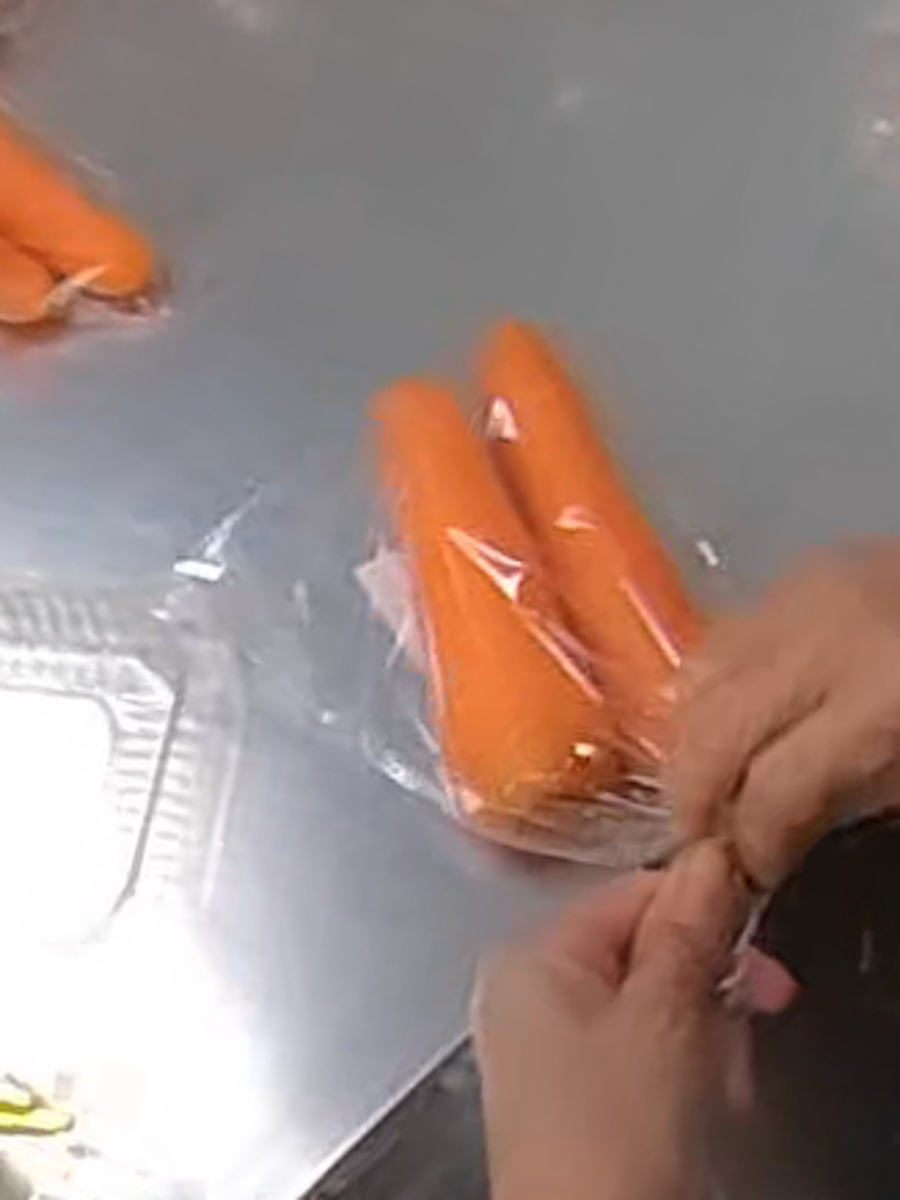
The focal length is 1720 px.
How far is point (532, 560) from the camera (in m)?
0.55
